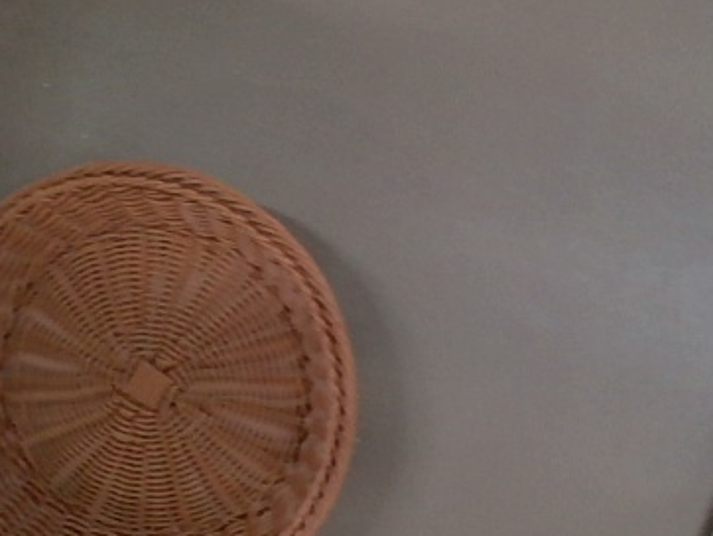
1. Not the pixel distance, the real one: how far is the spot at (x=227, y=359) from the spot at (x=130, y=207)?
around 11.8 centimetres
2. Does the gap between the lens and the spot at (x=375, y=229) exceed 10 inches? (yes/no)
yes
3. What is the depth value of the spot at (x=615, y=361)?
around 50.8 centimetres
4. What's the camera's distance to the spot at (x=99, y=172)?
around 49.0 centimetres
